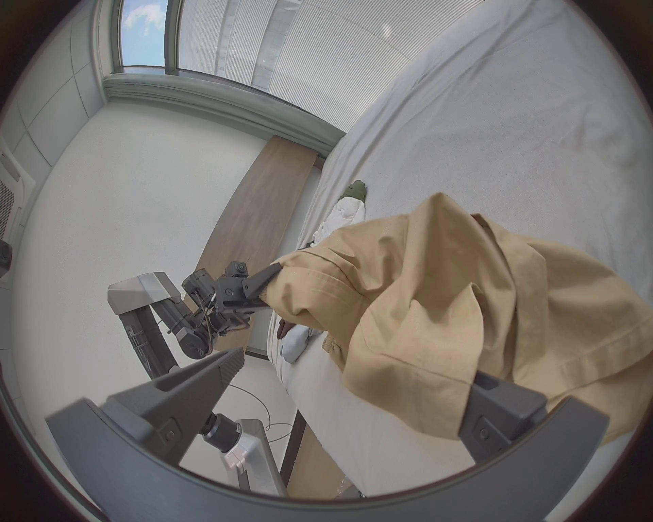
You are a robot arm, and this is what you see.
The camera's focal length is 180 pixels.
How much distance separates the camera from the point at (262,205)? Use a full sentence.
Answer:
Looking through the camera, the point at (262,205) is about 101.7 centimeters away.
i need the depth for the point at (331,388)
Use a full sentence.
Answer:
The point at (331,388) sits 29.0 centimeters from the camera.
Tell me the distance from the viewpoint to the point at (462,164). Use a full sentence.
Answer:
The camera is separated from the point at (462,164) by 19.6 centimeters.
Find which of the point at (249,286) and the point at (177,157) lies farther from the camera. Use a full sentence.
Answer:
Of the point at (249,286) and the point at (177,157), the one sitting further away is the point at (177,157).
Please report the distance between the lens and the point at (252,119). Use a full sentence.
Answer:
The camera is separated from the point at (252,119) by 100.9 centimeters.
